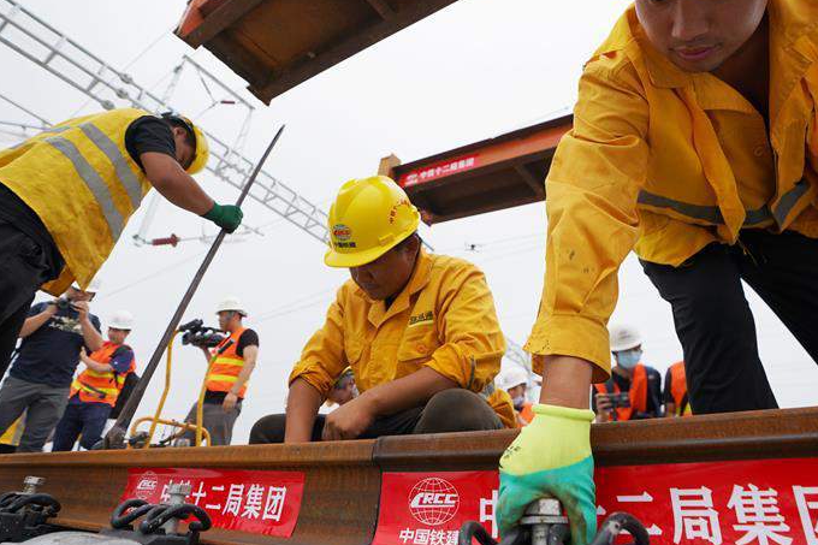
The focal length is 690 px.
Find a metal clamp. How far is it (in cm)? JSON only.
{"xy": [553, 541], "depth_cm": 69.8}
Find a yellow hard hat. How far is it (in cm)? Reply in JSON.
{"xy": [368, 221], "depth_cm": 174.0}
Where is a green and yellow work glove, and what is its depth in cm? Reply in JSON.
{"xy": [550, 471], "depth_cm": 75.3}
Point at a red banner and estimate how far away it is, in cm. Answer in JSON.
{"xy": [700, 513], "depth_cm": 75.8}
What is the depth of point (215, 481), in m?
1.32
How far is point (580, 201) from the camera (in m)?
0.94
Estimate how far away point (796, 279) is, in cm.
122.7
